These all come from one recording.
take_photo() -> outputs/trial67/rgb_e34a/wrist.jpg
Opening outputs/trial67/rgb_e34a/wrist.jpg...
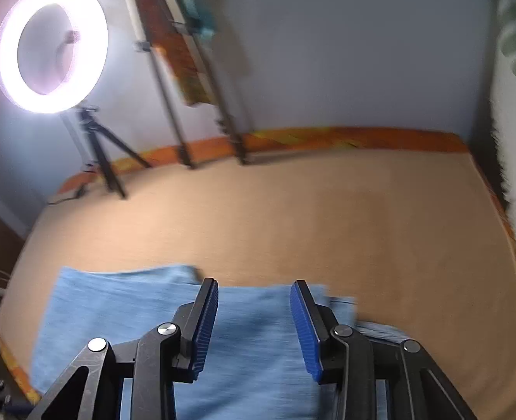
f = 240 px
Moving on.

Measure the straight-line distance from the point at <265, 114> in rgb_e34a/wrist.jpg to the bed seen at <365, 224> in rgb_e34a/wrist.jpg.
26.7 centimetres
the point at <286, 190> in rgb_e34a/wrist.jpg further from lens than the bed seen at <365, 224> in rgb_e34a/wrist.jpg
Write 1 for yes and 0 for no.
1
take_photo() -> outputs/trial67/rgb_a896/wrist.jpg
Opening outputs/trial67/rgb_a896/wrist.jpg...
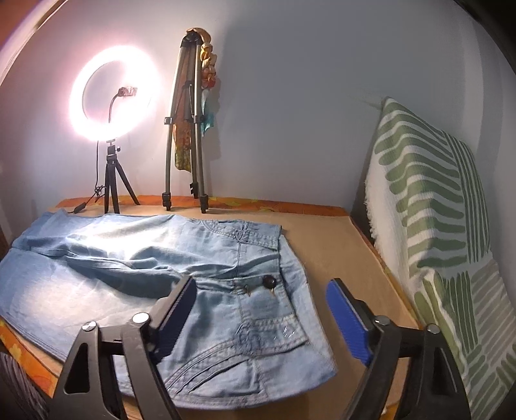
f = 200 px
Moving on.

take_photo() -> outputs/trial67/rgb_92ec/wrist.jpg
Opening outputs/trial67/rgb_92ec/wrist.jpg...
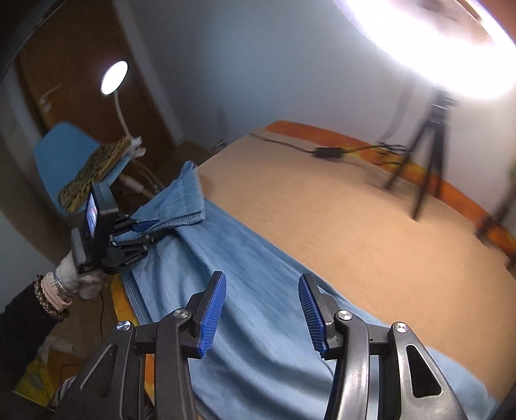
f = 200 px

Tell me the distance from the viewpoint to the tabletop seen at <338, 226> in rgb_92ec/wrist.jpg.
27.9 centimetres
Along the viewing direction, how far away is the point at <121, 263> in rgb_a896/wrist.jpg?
26.0 centimetres
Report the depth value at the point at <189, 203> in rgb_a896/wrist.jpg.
53.0 centimetres
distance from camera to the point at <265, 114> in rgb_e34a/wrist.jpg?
41.4 centimetres
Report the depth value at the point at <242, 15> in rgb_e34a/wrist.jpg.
27.2 centimetres
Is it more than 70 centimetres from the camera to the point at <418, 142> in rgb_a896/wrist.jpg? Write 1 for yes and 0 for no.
0
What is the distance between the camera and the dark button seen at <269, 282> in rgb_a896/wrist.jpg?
29.4 centimetres
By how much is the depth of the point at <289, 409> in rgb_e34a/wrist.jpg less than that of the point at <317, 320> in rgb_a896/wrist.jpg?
8.3 centimetres
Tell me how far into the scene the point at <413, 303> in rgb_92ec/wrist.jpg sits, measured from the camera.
17.2 centimetres
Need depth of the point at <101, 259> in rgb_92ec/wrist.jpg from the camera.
18.9 centimetres
